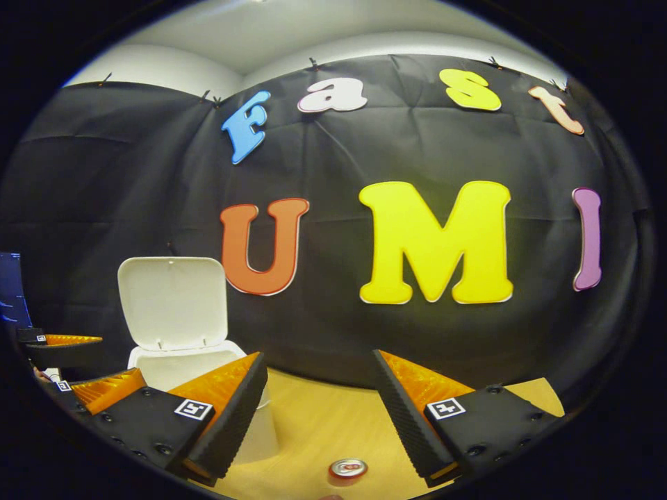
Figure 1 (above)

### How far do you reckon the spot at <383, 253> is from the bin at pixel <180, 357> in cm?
49.8 cm

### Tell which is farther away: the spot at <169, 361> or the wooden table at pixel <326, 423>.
the wooden table at pixel <326, 423>

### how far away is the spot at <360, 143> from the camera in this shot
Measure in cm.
55.0 cm

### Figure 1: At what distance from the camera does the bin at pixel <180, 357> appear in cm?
29.6 cm

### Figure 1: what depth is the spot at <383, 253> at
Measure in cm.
50.3 cm

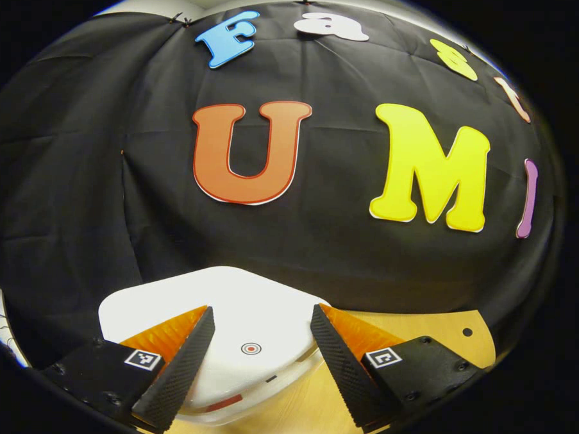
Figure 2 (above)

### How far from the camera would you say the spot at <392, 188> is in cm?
40.0 cm

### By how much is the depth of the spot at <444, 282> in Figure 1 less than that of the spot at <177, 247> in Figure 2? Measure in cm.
9.7 cm

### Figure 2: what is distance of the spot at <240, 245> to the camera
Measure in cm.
50.2 cm

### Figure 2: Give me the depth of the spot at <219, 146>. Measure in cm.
45.4 cm

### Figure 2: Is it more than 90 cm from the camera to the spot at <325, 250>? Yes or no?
no

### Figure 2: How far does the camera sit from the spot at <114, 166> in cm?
42.7 cm

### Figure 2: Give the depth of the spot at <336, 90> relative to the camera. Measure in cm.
38.7 cm

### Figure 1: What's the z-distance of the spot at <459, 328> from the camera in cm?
42.9 cm

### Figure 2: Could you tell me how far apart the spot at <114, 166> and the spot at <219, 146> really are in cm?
34.6 cm

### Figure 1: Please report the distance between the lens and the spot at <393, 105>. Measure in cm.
52.6 cm

